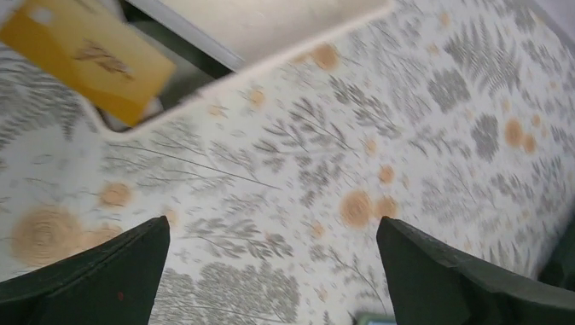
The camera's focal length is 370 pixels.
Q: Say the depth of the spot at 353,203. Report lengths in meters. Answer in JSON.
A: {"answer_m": 0.385}
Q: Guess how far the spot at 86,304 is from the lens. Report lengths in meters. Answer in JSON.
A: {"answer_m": 0.082}
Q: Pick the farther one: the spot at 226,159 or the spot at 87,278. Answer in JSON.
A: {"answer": "spot at 226,159"}
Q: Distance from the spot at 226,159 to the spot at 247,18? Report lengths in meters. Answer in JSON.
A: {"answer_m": 0.127}
